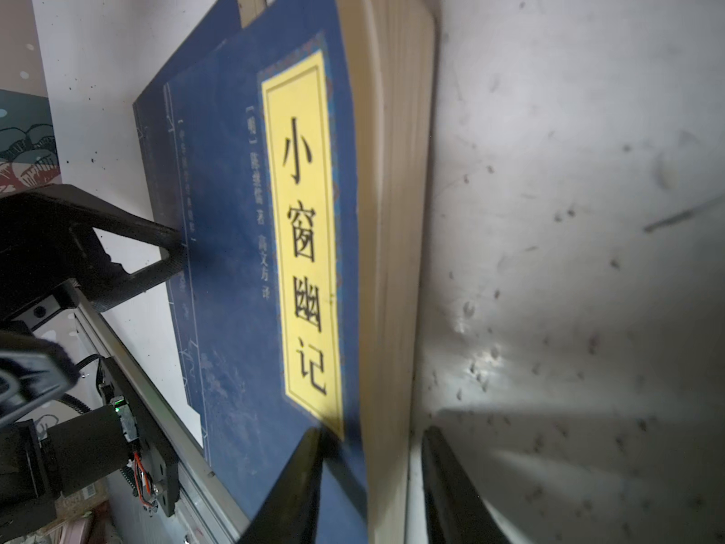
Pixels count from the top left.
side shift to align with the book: Left: 23mm.
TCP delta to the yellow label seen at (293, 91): Left: 19mm / up: 90mm / forward: 27mm.
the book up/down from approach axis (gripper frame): Up: 81mm.
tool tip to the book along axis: 30mm.
